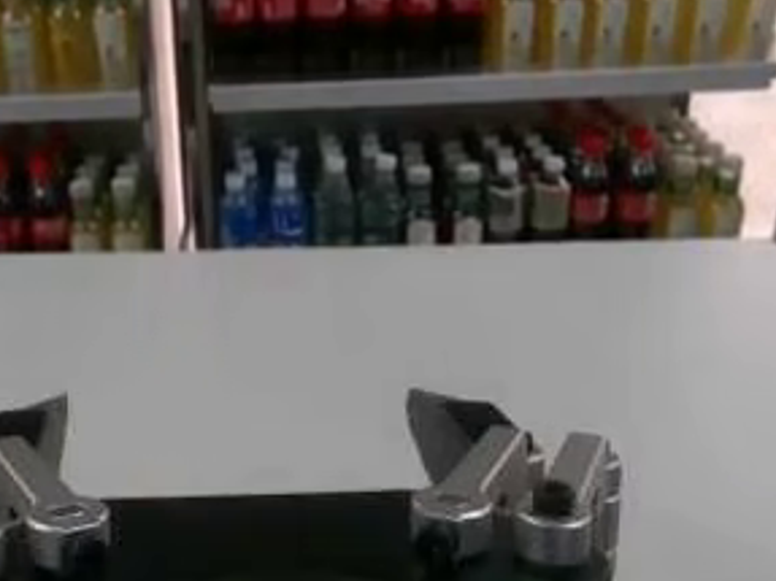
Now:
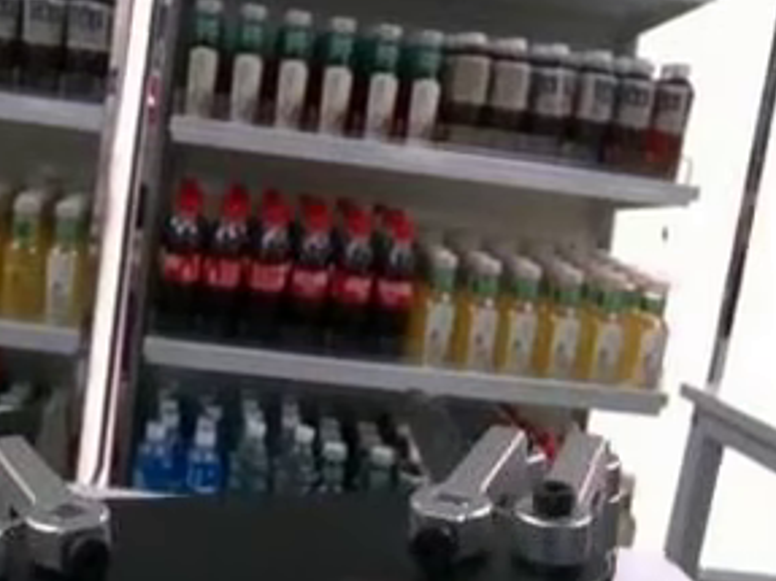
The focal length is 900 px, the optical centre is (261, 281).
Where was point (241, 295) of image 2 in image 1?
[301, 27]
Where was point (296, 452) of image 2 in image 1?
[379, 182]
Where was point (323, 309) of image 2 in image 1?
[390, 27]
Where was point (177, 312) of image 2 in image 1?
[237, 55]
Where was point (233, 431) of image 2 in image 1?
[313, 169]
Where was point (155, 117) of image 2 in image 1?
out of view
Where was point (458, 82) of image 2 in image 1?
out of view
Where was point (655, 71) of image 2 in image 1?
out of view
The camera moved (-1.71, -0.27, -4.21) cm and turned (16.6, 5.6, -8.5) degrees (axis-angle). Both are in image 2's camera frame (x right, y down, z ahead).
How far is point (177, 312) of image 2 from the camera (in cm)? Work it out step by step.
Match in image 1: (237, 55)
Lens distortion: small
Corrected for the turn = (237, 55) rotated by (-16.6, -5.6, 8.5) degrees = (164, 312)
Parallax in x = 164 - 177 = -13 px
Pixels from centre = 164 - 261 = -97 px
Depth = (focal length · move right - pixels from centre · move ahead) / parallax = (900 · (-1.71) - (-97) · (-4.21)) / (-13) = (-1539 - 408.37) / (-13) = -1947.37 / (-13) = 149.8 cm
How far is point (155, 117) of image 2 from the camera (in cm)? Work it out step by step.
Match in image 1: out of view, so can't triangulate
Estimated depth ≈ 133.8 cm
